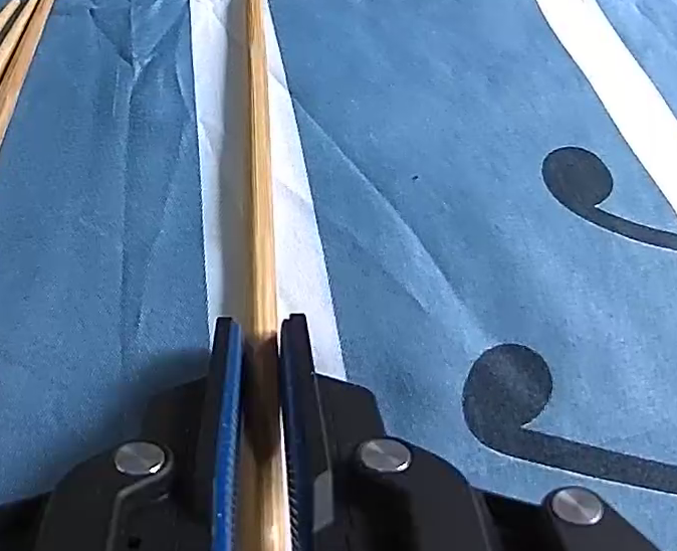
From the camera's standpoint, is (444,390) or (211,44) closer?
(444,390)

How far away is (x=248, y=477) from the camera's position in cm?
11.8

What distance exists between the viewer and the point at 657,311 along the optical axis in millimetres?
144

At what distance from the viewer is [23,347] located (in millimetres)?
129

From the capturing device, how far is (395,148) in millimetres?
169

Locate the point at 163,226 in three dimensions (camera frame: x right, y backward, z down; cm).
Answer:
(-4.3, -15.0, -1.2)

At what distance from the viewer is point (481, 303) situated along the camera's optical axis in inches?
5.67

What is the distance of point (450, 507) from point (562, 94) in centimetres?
15.4

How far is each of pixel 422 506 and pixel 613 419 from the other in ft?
0.24

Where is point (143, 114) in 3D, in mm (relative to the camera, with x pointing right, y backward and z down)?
(-57, -170, -46)

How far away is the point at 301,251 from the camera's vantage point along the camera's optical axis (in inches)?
5.86

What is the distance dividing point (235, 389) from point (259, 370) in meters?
0.03

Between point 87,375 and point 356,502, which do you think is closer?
point 356,502

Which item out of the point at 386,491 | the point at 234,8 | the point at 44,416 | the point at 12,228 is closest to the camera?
the point at 386,491

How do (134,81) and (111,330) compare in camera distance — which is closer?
(111,330)

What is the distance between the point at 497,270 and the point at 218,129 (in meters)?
0.09

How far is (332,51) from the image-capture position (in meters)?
0.19

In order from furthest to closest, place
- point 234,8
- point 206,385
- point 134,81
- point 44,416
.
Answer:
point 234,8 > point 134,81 > point 44,416 > point 206,385

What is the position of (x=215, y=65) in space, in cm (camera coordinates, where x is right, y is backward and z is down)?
(-3.8, -18.4, -6.5)

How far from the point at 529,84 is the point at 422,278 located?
0.280 feet

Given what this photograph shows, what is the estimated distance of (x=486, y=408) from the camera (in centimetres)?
13.0

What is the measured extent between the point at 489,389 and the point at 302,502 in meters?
0.06

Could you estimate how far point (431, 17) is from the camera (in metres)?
0.20
